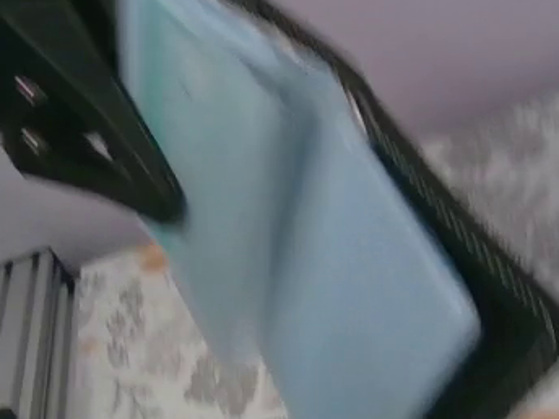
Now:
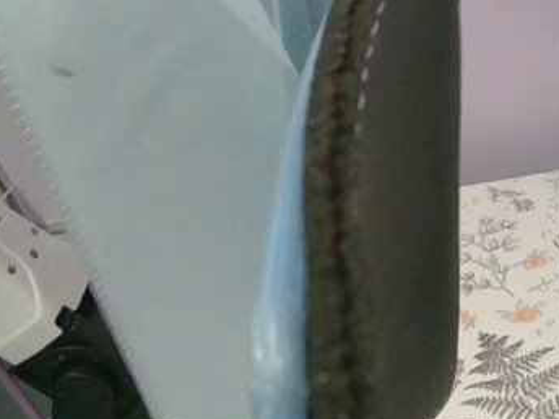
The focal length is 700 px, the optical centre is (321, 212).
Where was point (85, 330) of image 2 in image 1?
out of view
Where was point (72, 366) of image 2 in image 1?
out of view
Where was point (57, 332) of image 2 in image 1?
out of view
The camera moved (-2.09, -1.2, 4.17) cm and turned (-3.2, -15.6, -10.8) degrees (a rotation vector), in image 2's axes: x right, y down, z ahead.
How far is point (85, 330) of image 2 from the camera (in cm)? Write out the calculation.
Same point in image 1: out of view, so can't triangulate
Depth ~ 39.6 cm
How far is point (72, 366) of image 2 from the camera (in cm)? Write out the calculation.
Same point in image 1: out of view, so can't triangulate
Depth ~ 40.1 cm
